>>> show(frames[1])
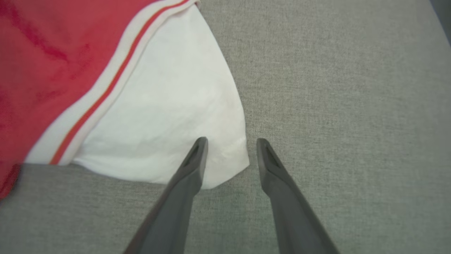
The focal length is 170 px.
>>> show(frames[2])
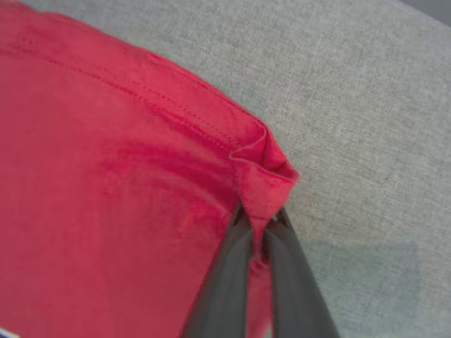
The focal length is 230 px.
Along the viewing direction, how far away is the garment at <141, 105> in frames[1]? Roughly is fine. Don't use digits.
Five inches

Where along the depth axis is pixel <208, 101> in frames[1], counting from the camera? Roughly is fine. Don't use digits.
Five inches

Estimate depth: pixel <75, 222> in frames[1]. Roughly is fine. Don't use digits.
Four inches

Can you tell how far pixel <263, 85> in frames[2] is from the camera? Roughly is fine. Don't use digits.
Five inches

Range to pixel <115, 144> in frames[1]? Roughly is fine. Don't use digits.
Four inches

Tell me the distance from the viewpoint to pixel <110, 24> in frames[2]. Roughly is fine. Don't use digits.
Five inches

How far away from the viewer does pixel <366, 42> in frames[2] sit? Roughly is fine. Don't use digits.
Five inches

